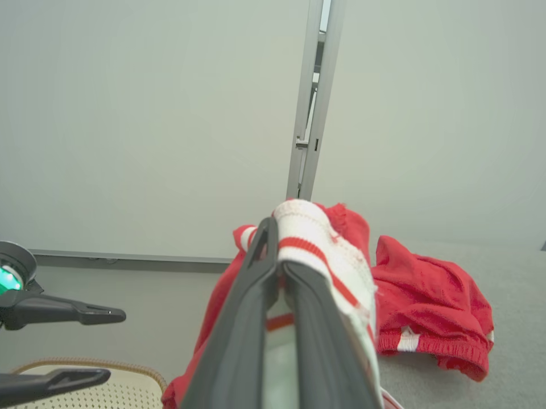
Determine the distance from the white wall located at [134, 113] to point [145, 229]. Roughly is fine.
Roughly 35cm
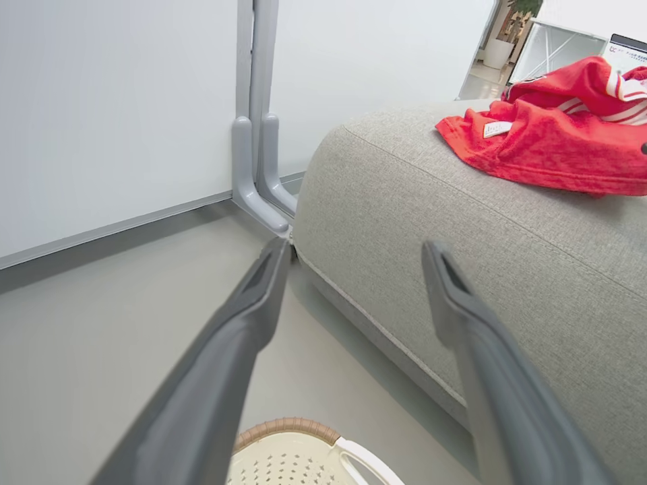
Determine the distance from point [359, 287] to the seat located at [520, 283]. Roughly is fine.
Roughly 20cm
